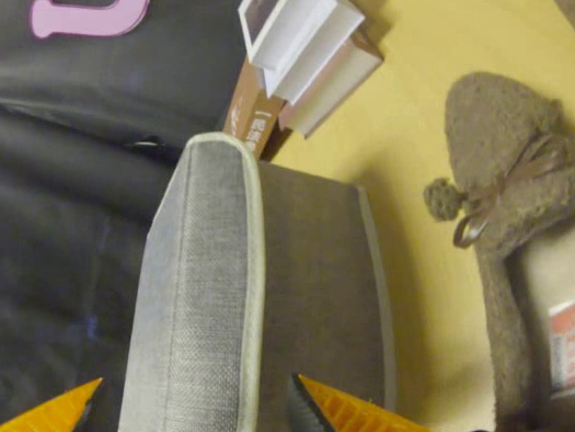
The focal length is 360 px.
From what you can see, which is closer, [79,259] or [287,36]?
[287,36]

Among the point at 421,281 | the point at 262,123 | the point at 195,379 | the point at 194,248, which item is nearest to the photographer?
the point at 195,379

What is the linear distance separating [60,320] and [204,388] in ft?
2.33

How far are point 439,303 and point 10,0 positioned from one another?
1089 millimetres

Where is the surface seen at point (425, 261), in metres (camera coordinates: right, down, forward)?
(0.115, 0.039, 0.279)

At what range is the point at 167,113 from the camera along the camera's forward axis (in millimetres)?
981

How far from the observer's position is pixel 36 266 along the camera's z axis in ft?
2.31

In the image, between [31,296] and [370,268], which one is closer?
[370,268]

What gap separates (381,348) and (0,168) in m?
1.05

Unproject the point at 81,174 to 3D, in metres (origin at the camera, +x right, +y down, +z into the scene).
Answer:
(-0.574, -0.146, 0.895)

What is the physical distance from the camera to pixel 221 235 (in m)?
0.21

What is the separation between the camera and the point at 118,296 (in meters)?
0.78

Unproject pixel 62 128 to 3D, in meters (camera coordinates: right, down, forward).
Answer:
(-0.666, -0.328, 0.919)

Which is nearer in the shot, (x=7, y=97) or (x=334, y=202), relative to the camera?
(x=334, y=202)

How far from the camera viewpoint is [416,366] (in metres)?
0.25

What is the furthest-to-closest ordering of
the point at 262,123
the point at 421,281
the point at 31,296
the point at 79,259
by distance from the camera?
the point at 79,259 → the point at 31,296 → the point at 262,123 → the point at 421,281

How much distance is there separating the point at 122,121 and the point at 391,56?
86.1cm

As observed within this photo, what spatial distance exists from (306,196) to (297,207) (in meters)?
0.02

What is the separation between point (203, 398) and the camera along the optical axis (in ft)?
0.52

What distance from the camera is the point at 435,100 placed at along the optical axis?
30.0 cm

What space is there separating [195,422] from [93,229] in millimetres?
832

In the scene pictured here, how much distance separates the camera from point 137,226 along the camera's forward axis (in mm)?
911

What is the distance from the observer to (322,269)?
0.27 m
